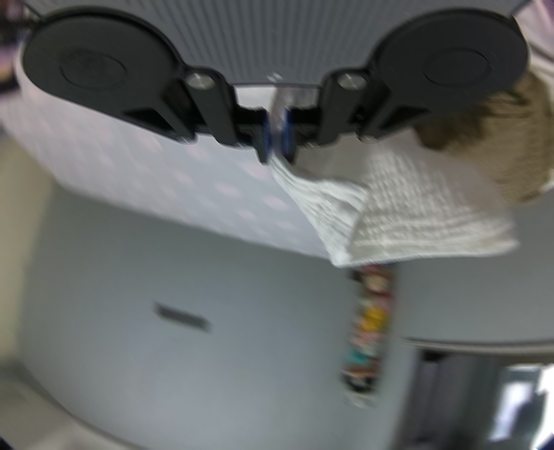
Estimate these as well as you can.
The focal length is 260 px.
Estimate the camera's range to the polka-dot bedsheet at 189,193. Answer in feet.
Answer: 2.8 ft.
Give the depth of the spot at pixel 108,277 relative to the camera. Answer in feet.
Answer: 5.4 ft.
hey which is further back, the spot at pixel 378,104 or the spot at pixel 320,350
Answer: The spot at pixel 320,350.
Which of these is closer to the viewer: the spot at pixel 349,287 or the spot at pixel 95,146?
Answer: The spot at pixel 95,146.
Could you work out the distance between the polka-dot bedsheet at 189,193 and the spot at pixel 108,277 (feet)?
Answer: 4.5 ft.
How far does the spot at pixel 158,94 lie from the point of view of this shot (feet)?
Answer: 0.2 ft.
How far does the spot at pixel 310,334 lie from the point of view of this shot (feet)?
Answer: 5.9 ft.
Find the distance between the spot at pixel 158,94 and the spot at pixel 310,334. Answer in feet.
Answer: 6.5 ft.
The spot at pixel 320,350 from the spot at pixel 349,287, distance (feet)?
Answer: 1.8 ft.
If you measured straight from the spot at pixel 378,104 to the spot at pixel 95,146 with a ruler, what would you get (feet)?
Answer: 2.8 ft.
